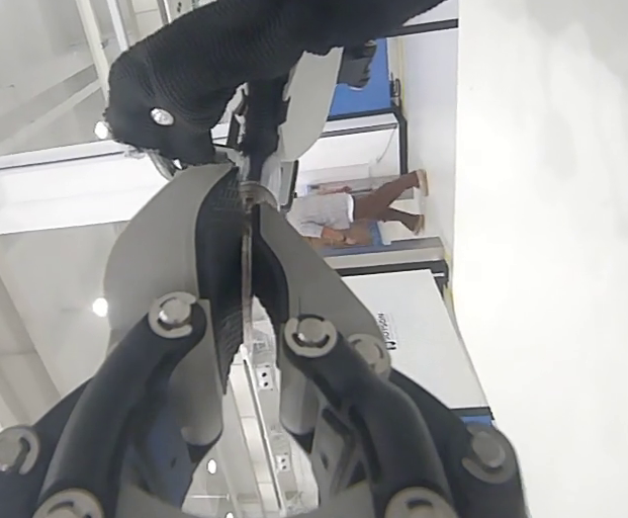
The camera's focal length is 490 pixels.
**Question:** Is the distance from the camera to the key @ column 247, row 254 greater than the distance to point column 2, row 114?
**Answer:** No

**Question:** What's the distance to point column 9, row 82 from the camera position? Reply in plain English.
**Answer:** Point column 9, row 82 sits about 425.0cm away.

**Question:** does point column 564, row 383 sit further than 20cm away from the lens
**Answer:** Yes

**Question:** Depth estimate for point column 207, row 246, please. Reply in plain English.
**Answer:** The depth is 10.9cm.

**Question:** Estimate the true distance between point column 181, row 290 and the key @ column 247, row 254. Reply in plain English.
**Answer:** 2.8cm or so.

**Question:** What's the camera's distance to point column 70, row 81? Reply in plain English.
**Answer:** Roughly 483.1cm.

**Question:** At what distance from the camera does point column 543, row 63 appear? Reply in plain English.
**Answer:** The camera is 37.6cm from point column 543, row 63.

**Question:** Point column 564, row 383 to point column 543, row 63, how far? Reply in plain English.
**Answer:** They're about 25.4cm apart.

